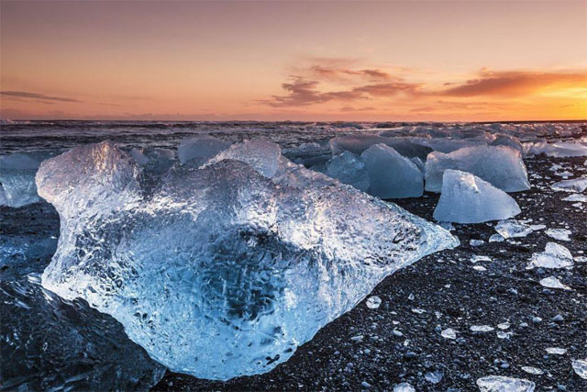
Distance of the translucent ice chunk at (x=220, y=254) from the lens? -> about 42.6 in
